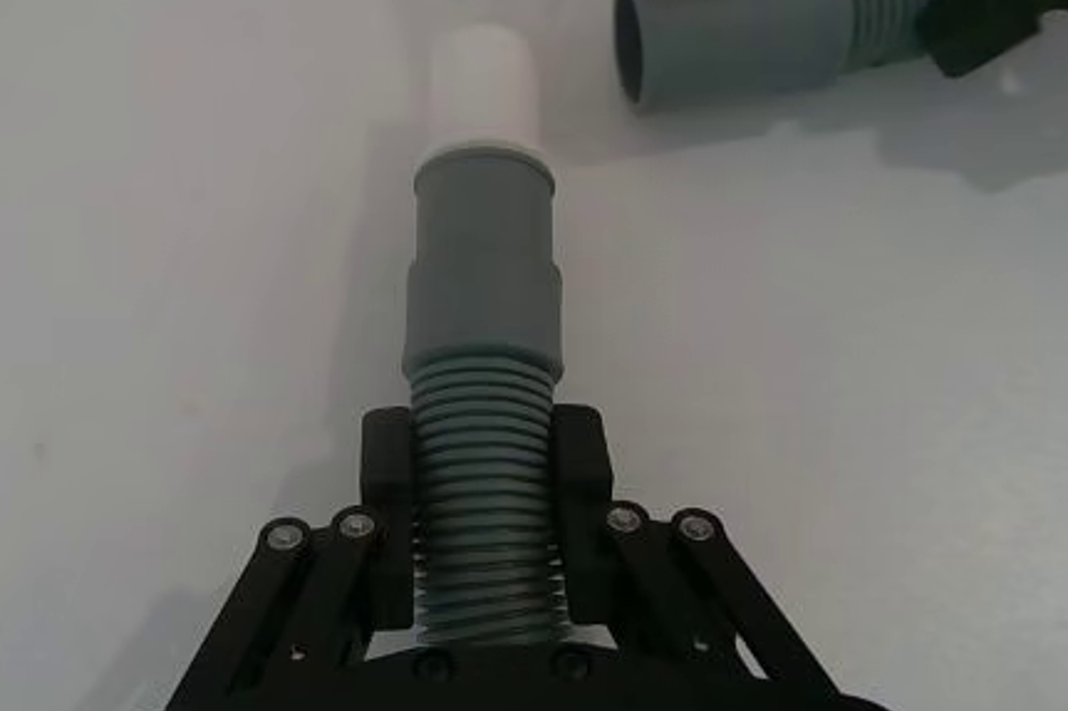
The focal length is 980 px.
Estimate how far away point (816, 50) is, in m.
0.157
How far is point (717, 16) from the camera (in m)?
0.152
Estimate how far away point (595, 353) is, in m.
0.155
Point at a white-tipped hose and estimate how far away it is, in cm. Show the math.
Pixel: (481, 263)
Edges: (406, 336), (558, 333)
Apparent size = √((558 - 406)² + (336 - 333)²) = 152 px
Physical size ≈ 2.4 cm
Distance from the camera = focal length · physical size / apparent size = 980 · 2.4 / 152 = 15.5 cm
